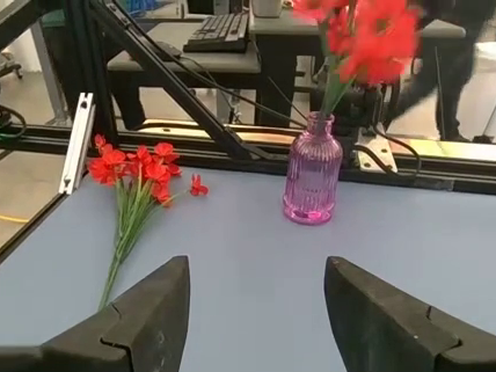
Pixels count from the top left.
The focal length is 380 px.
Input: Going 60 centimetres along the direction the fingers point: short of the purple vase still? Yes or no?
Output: no
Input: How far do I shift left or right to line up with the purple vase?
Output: right by 9.1 centimetres
